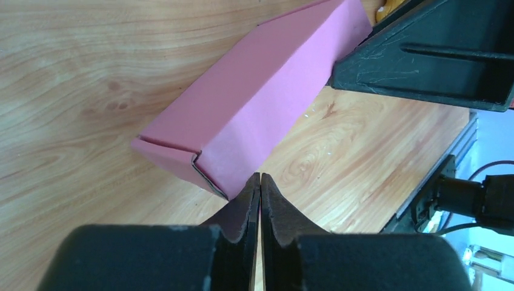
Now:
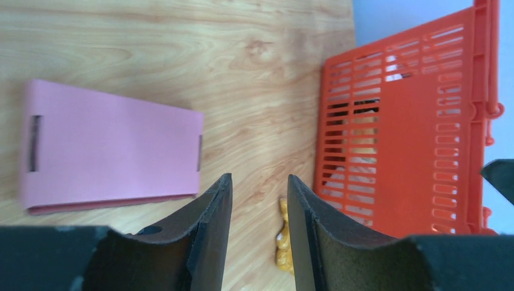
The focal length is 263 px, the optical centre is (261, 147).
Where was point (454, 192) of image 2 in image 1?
out of view
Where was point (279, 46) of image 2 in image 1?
out of view
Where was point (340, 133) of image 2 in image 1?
out of view
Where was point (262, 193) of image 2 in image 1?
out of view
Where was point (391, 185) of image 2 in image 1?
out of view
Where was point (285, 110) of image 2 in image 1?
out of view
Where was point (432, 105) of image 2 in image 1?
out of view
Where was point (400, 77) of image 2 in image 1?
out of view
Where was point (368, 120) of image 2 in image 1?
out of view
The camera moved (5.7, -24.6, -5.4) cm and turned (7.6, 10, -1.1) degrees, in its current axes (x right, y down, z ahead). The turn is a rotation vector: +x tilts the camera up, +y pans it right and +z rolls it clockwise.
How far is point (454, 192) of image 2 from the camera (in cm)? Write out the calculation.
In image 1: out of view, so can't triangulate
Depth by eye: about 31.2 cm
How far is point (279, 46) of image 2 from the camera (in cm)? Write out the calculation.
In image 1: out of view, so can't triangulate
Depth by eye: about 38.4 cm
